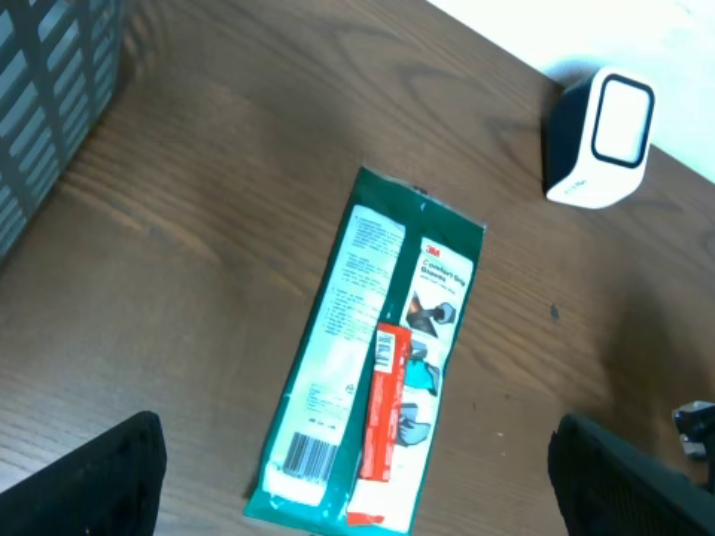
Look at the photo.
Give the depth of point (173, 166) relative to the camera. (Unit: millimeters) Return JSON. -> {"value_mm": 382}
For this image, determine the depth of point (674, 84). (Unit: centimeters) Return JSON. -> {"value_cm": 52}
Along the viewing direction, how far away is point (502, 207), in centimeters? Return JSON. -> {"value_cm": 50}
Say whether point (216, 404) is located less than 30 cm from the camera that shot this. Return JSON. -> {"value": false}
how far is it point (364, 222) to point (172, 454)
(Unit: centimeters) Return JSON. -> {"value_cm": 24}
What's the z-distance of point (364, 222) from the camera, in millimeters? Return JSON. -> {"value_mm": 425}
